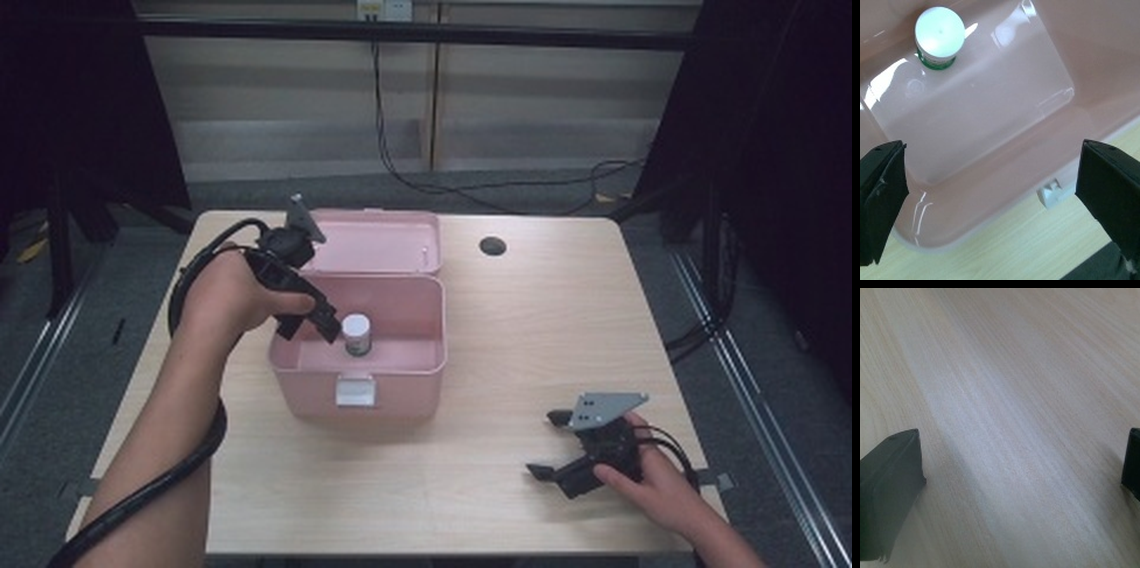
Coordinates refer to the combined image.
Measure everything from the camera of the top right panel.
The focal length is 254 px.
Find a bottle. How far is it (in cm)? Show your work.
Position in the image: (939, 36)
Edge pixels: (915, 38), (965, 38)
Apparent size = 965 - 915 = 50 px
Real size ≈ 4.0 cm
Distance = focal length × real size / apparent size = 254 × 4.0 / 50 = 20.3 cm
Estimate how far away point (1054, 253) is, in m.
0.29
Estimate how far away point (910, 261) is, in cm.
26.3
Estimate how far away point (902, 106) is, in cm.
25.2
